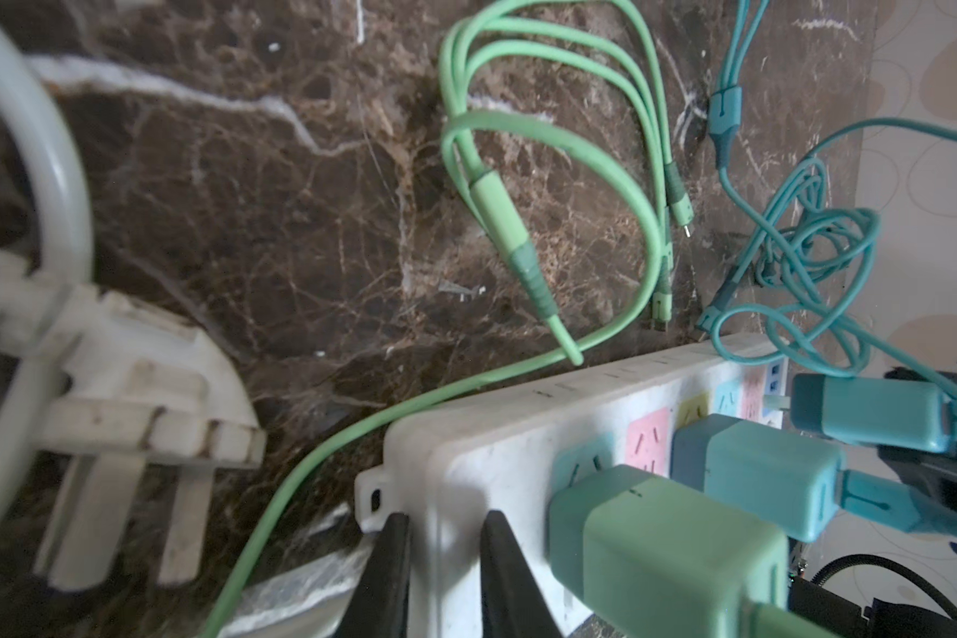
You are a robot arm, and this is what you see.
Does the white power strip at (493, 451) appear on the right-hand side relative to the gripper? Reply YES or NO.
YES

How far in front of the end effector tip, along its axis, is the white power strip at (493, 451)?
0.9 centimeters

